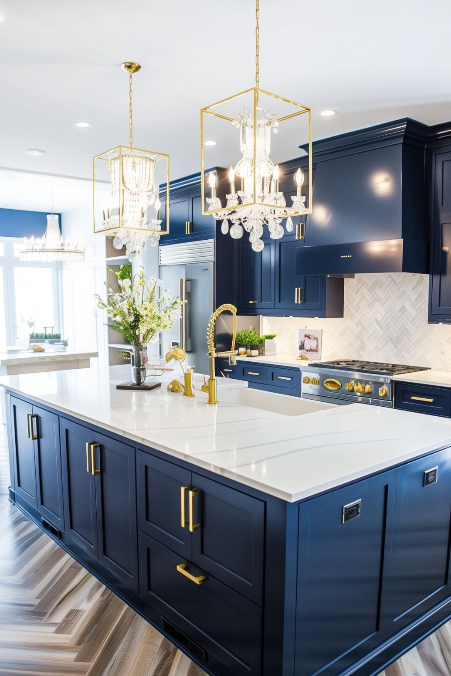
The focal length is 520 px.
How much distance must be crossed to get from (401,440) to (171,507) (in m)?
0.97

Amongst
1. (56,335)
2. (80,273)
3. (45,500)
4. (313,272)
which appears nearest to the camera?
(45,500)

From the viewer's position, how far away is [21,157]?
16.0 ft

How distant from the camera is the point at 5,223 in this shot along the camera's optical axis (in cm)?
894

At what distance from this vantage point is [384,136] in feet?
13.3

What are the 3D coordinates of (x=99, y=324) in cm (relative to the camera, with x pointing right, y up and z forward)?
(-207, 22, 857)

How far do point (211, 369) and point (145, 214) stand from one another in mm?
1101

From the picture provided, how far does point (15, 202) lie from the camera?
8345 millimetres

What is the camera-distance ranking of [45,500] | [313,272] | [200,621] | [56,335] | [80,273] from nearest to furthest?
1. [200,621]
2. [45,500]
3. [313,272]
4. [56,335]
5. [80,273]

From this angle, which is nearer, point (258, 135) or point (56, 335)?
point (258, 135)

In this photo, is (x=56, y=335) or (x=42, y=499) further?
(x=56, y=335)

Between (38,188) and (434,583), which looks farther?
(38,188)

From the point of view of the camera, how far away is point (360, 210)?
14.0 ft

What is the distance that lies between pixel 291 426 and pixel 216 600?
0.77 metres

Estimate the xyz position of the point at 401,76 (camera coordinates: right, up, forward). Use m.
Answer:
(1.04, 1.55, 3.18)

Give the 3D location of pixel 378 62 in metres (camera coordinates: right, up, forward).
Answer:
(0.85, 1.54, 3.00)

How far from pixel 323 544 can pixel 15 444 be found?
259cm

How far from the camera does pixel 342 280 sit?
5014mm

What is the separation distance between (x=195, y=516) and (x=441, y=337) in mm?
3133

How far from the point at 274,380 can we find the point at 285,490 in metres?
3.52

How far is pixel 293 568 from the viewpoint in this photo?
1.66 meters

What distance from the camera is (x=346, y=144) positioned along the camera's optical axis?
4.29m

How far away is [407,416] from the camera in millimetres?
2536
